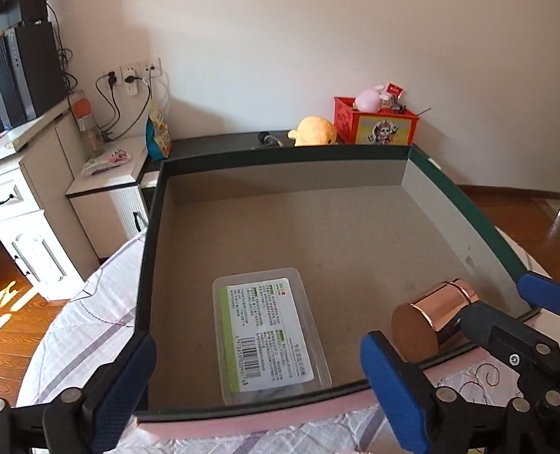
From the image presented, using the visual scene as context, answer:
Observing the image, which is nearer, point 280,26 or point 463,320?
point 463,320

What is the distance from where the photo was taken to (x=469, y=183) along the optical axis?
1.681 meters

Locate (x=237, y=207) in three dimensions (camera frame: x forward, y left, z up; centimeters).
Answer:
(29.7, 4.3, 2.0)

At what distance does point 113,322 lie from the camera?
0.193m

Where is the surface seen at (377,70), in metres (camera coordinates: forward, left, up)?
(1.166, -0.460, 0.730)

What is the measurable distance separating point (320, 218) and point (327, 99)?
111.5 cm

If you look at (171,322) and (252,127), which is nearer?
(171,322)

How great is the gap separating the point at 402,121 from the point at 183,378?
1256mm

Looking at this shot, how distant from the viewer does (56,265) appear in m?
0.869

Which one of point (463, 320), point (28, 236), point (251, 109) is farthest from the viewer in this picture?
point (251, 109)

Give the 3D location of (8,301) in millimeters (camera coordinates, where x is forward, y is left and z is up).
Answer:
(939, 1324, -333)

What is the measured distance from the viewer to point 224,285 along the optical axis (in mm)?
185

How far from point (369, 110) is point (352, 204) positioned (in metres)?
0.971

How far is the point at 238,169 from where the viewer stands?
291 millimetres

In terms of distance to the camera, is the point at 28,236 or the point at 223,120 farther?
the point at 223,120

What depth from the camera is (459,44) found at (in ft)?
3.559

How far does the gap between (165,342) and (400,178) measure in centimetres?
31.4

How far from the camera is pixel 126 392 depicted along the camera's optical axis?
0.234ft

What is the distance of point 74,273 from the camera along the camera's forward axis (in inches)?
35.96

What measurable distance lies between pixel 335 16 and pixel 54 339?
1348 mm

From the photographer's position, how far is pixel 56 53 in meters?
0.750

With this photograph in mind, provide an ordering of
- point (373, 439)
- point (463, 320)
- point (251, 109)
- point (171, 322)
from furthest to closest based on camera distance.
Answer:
point (251, 109) > point (171, 322) > point (373, 439) > point (463, 320)

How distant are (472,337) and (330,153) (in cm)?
23.6
